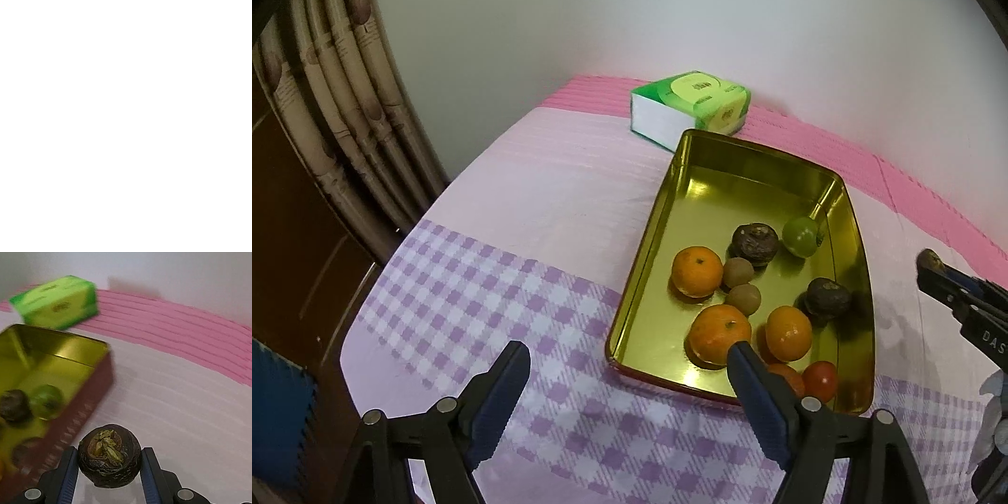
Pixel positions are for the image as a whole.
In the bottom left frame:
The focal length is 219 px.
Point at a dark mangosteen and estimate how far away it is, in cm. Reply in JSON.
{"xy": [109, 463], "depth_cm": 10.6}
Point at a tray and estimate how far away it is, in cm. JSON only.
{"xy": [86, 404], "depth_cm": 21.3}
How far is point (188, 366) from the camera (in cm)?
26.4
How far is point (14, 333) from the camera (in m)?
0.298
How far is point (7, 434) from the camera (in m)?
0.228
